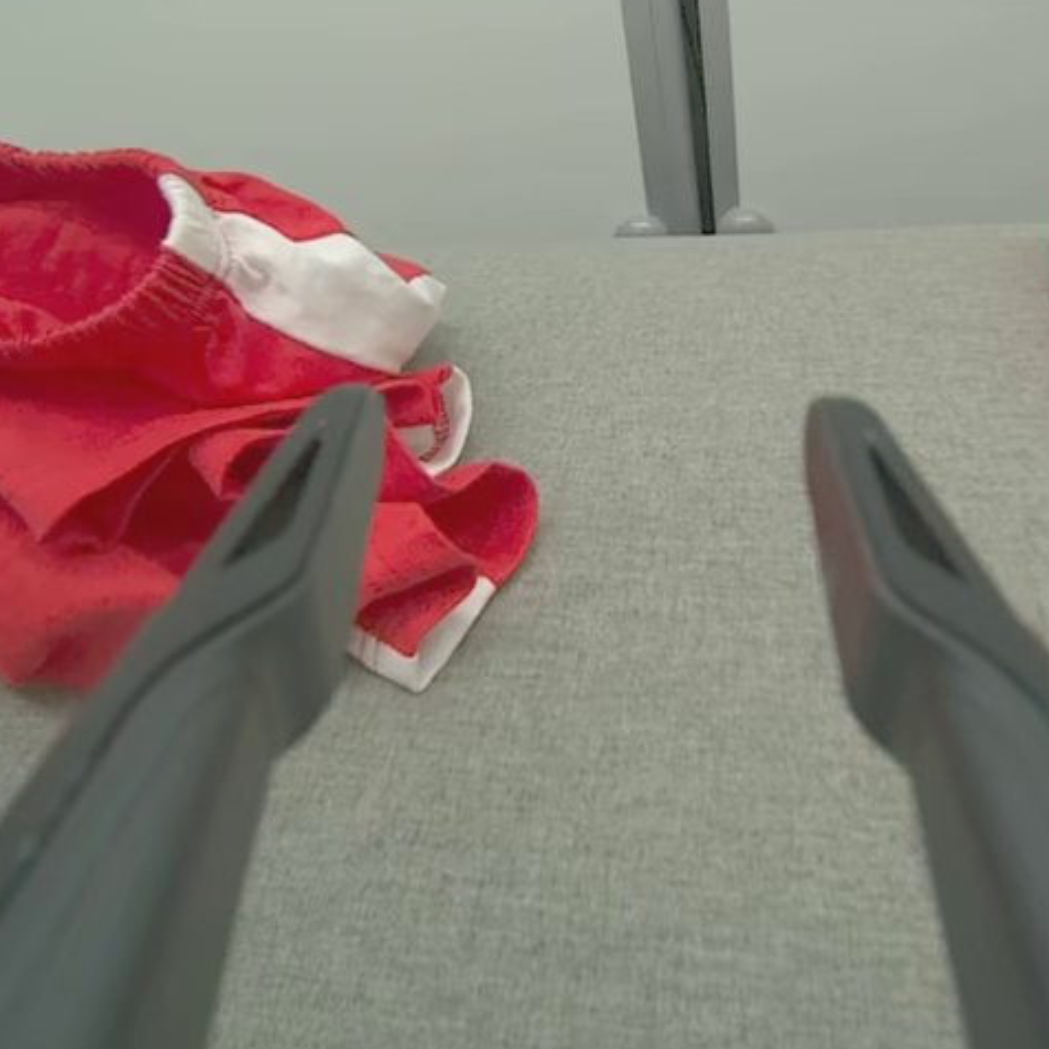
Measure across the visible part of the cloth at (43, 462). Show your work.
Real size ≈ 12.8 cm
Opposite edges: (16, 148), (63, 684)
Size in the image = √((63 − 16)² + (684 − 148)²) = 538 px
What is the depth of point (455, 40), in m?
0.696
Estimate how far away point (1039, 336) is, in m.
0.327
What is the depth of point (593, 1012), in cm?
17.5
